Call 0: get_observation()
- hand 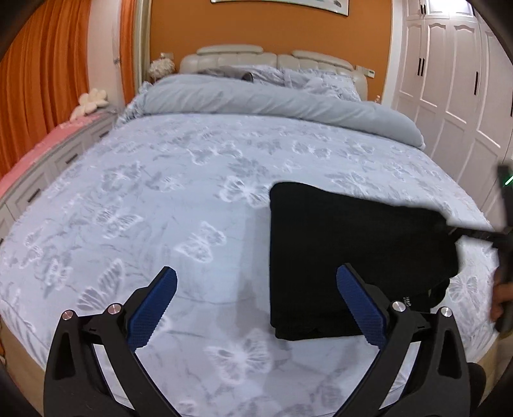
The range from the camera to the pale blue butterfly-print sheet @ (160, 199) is 36.6 cm.
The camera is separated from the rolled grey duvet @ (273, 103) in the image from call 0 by 87.1 cm.
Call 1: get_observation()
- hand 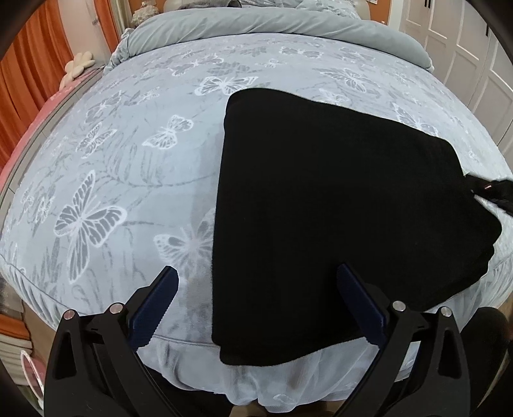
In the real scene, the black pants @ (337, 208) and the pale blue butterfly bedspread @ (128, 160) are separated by 26.0 cm, point to point.
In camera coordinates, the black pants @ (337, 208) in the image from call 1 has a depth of 12.4 cm.
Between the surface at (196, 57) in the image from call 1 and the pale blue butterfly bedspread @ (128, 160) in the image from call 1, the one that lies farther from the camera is the surface at (196, 57) in the image from call 1.
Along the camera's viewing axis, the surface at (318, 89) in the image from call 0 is 111.8 cm out.
